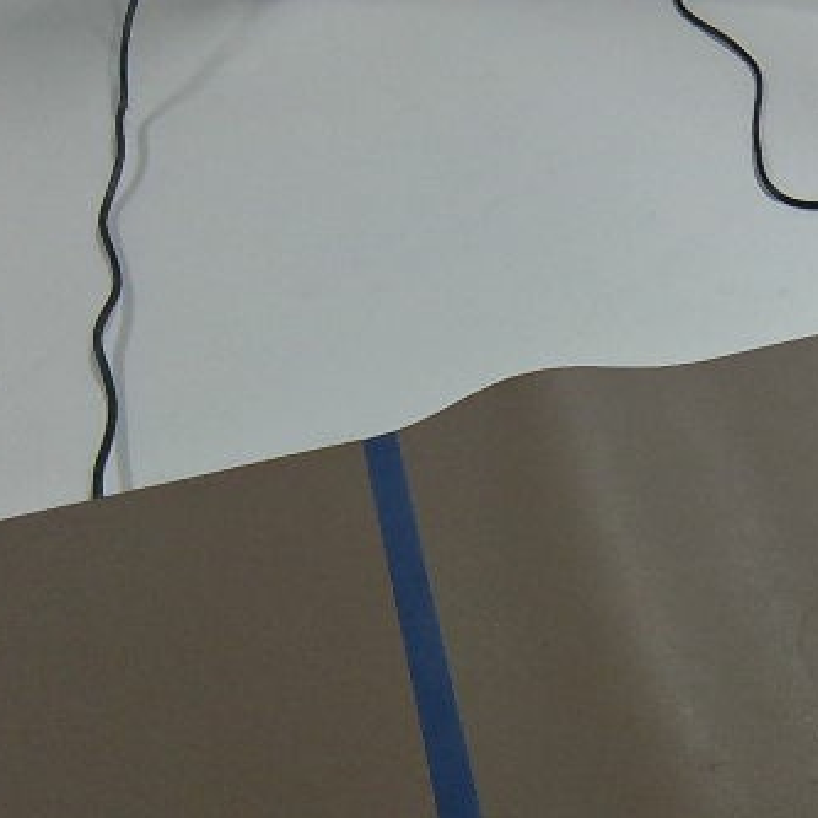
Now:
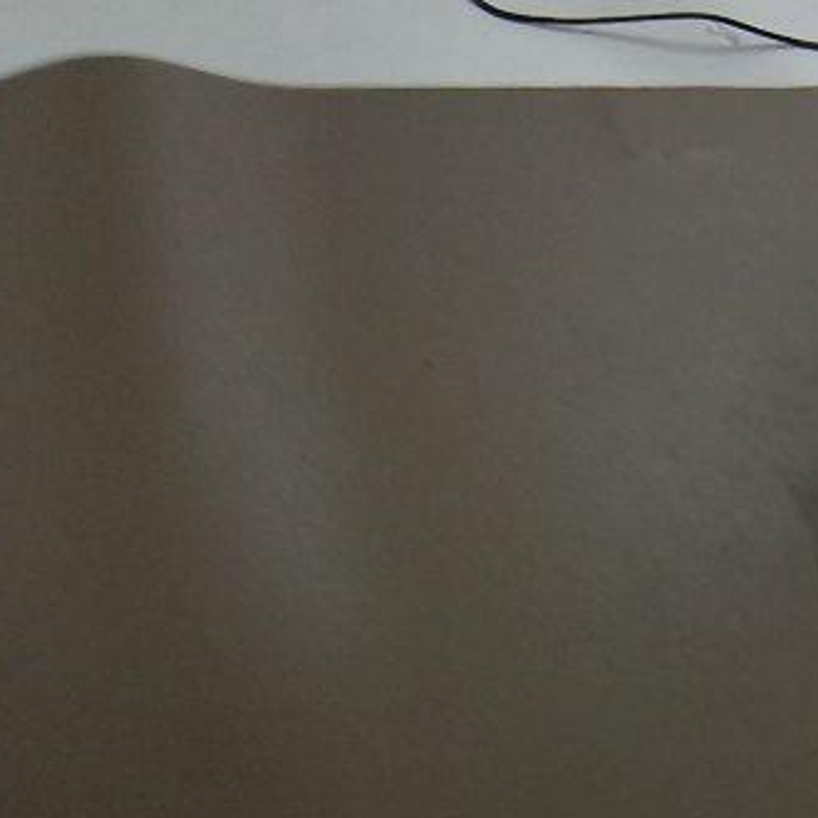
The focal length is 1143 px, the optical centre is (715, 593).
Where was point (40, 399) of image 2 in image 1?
[547, 744]
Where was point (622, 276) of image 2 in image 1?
out of view
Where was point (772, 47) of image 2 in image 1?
out of view
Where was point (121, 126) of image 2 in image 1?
[555, 438]
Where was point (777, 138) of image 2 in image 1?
out of view
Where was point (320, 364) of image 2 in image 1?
[797, 660]
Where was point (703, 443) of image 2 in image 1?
out of view
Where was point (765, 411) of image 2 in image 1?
out of view
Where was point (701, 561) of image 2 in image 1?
out of view
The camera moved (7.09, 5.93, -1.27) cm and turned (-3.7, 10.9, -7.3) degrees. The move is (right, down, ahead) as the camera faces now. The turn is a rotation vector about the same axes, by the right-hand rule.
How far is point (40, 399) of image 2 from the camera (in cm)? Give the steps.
In image 1: (547, 744)
Lens distortion: small
Without the rotation = (547, 744) rotated by (3.7, -10.9, 7.3) degrees = (304, 637)
Shift in x = 304 - 40 = 264 px
Pixels from centre = 304 - 715 = -411 px
Depth = (focal length * move right - pixels from centre * move ahead) / shift = (1143 * 7.09 - (-411) * (-1.27)) / 264 = (8103.87 - 521.97) / 264 = 7581.9 / 264 = 28.7 cm
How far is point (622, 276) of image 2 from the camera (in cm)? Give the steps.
In image 1: out of view, so can't triangulate
Depth: about 35.4 cm
